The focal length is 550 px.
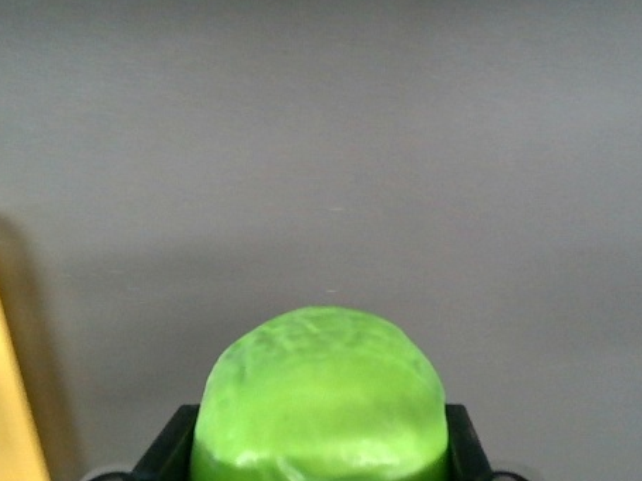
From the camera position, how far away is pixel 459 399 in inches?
16.72

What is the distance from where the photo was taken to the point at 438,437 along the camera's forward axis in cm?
13.9

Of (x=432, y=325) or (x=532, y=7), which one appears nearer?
(x=532, y=7)

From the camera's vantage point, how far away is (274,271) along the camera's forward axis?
413 millimetres

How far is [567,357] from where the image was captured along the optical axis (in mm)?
410

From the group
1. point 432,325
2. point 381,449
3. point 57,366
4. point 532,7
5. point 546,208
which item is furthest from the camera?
point 57,366

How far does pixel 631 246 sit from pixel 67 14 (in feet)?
1.43

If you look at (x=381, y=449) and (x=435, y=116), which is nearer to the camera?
(x=381, y=449)

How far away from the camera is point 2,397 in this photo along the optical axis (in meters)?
0.45

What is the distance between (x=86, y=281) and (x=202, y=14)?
0.710ft

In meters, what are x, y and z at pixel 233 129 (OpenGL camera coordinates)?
(-0.062, 0.079, -0.393)

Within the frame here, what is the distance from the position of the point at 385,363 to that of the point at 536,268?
287 mm

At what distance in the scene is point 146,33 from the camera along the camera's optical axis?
383mm

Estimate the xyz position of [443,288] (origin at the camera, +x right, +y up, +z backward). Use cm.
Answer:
(9.2, -3.6, -40.6)

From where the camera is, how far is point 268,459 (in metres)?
0.13

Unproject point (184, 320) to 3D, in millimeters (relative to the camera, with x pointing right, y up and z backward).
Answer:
(-105, -62, -427)

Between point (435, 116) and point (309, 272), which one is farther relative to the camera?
point (309, 272)

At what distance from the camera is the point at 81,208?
16.30 inches

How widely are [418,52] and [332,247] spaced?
15.0 centimetres

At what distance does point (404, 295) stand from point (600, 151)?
17.4 cm

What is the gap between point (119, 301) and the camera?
1.404 feet

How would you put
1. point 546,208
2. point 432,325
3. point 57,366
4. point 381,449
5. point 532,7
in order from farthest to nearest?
point 57,366, point 432,325, point 546,208, point 532,7, point 381,449

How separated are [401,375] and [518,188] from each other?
0.912ft
